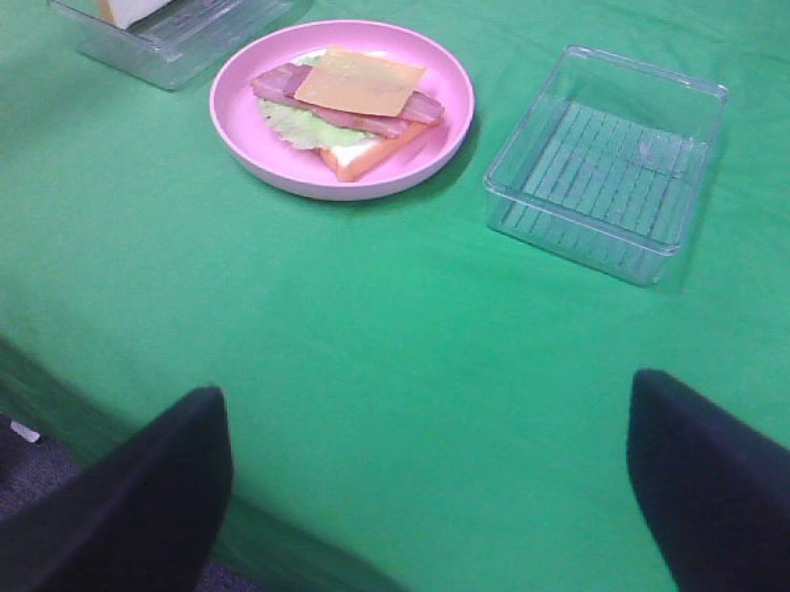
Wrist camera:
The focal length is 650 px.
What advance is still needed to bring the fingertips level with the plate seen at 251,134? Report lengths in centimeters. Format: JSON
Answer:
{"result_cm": 40.8}
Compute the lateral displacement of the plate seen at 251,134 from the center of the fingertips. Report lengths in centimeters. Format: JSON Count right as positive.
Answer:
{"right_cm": -12.3}
